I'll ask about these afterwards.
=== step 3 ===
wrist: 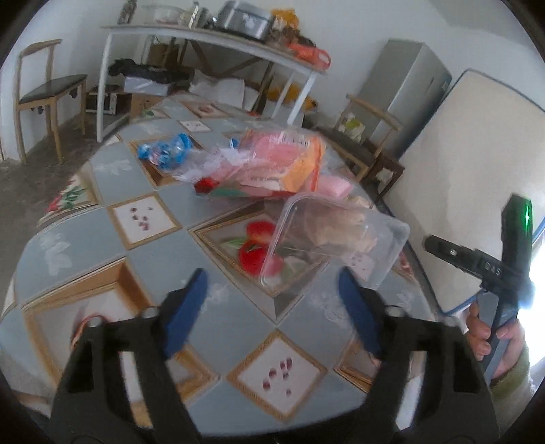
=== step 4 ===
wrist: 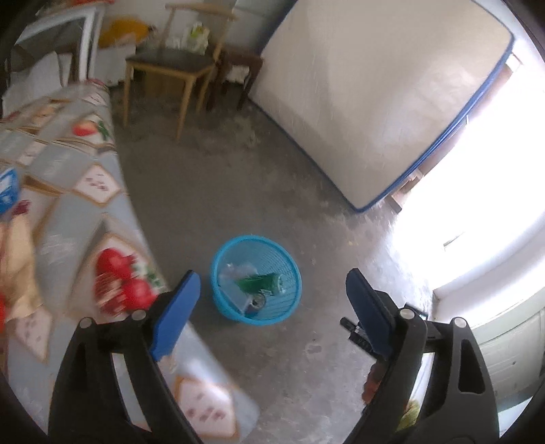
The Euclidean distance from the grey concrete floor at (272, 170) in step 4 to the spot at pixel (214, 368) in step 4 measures 107 cm.
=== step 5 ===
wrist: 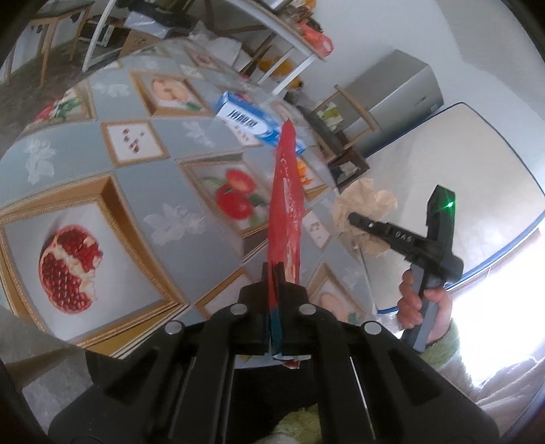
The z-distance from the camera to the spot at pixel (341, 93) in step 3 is 199 cm.
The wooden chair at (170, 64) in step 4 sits 66 cm from the camera.
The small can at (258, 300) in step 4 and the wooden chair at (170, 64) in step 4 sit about 103 cm from each other.
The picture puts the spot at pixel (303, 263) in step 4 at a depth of 88 cm.
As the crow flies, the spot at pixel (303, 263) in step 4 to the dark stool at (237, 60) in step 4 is 120 cm.
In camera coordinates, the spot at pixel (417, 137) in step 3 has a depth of 158 cm.
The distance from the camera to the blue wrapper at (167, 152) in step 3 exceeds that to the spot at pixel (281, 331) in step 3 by 9 cm.
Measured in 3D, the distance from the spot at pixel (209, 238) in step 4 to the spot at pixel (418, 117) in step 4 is 121 cm.
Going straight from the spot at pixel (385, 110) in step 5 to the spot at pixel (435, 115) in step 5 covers 59 cm.
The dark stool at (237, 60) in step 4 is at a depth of 99 cm.
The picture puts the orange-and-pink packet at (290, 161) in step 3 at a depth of 26 cm.
